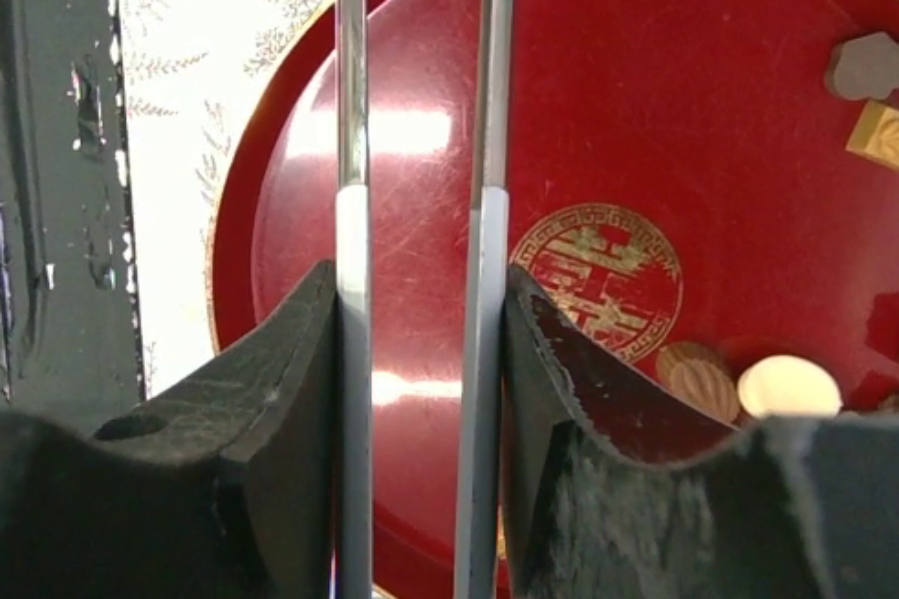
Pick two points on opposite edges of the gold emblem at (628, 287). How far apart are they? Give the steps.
True size: about 6.5 cm
Edge pixels: (555, 214), (669, 328)
Apparent size = sqrt((669 - 555)^2 + (328 - 214)^2) = 161 px
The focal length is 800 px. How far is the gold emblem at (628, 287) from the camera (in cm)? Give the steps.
Distance from the camera = focal length * true size / apparent size = 800 * 6.5 / 161 = 32.3 cm
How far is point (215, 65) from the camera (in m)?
0.322
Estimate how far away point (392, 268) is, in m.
0.326
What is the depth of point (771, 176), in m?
0.304
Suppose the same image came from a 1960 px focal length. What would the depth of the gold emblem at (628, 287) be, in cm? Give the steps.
Distance from the camera = focal length * true size / apparent size = 1960 * 6.5 / 161 = 79.1 cm
